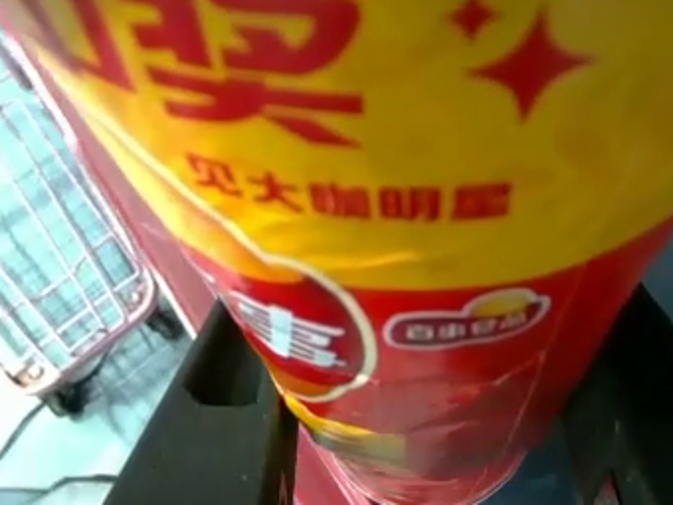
How far does the camera sit from the surface at 94,276, in centimetres? Roughly is fine. Leave out the unit.
124

From the camera, how far is the surface at 12,339, in centimetres? Roughly is fine. Leave out the unit.
120

Give me the range from the camera to the surface at 60,244. In centimetres, please. Roughly is fine. Leave out the unit.
127

How far does the surface at 38,333 sit from the surface at 38,232, in centimetres? Roughly is fine. Leave out the unit.
20

Please verify whether the lens is less than 200 centimetres from the surface at 155,315.
Yes

